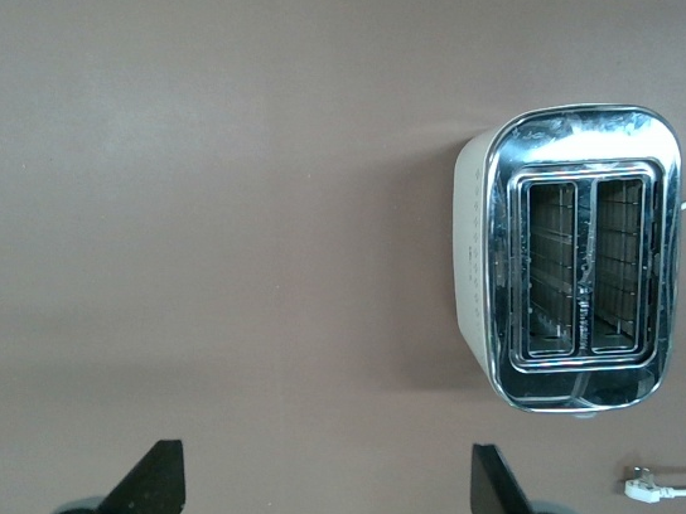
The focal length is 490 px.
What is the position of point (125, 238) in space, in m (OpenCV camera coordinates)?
(-0.251, -0.021, 0.575)

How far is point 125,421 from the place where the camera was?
607 mm

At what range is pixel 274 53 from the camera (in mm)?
538

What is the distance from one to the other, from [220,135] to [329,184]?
0.133 metres

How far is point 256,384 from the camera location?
59.2cm

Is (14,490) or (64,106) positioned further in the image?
(14,490)

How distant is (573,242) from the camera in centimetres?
38.4

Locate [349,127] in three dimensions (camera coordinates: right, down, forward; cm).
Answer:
(0.8, -14.2, 54.5)

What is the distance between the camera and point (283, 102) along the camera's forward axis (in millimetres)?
545

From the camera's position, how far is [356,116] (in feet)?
1.780

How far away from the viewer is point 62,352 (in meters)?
0.598

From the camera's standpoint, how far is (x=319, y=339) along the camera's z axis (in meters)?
0.580

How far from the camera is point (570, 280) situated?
39.3 centimetres

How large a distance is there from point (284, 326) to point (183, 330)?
0.398ft

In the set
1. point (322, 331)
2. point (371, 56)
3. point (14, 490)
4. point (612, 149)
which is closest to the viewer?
point (612, 149)

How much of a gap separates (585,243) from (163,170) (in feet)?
1.457

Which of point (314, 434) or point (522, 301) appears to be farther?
point (314, 434)

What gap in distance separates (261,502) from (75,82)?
0.544 m

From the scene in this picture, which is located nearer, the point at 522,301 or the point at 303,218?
the point at 522,301

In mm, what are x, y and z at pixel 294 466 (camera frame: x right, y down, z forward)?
(-61, 265, 605)

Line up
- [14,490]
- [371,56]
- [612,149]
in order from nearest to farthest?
[612,149] < [371,56] < [14,490]

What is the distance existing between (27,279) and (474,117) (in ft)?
1.806

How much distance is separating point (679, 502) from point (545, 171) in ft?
1.687
